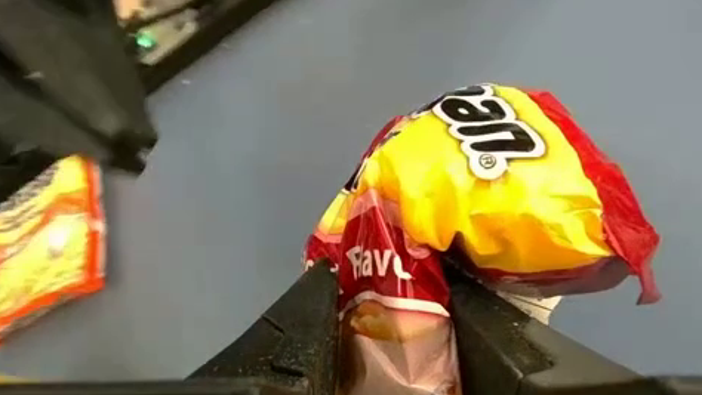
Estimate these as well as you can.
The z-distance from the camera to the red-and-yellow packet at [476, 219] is 3.2 in.
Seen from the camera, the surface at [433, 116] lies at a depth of 3.7 in.
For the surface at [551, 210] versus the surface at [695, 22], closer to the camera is the surface at [551, 210].
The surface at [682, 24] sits 8.0 in from the camera.
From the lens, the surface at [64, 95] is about 3.7 in away.
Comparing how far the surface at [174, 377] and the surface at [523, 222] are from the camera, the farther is the surface at [174, 377].
